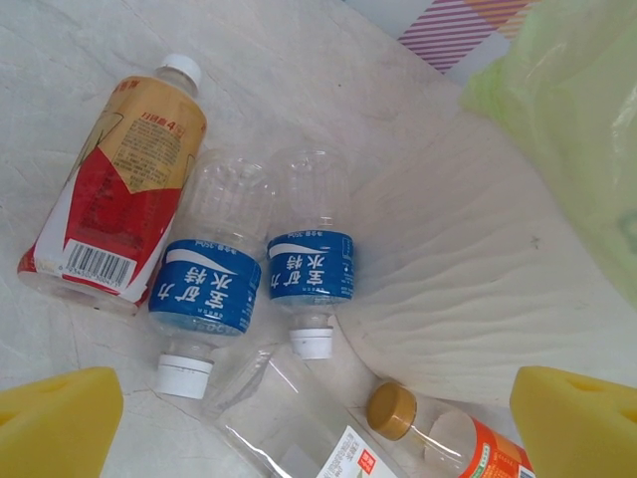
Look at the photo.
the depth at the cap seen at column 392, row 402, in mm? Somewhere near 299 mm.
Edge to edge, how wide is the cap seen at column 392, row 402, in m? Somewhere near 0.038 m.
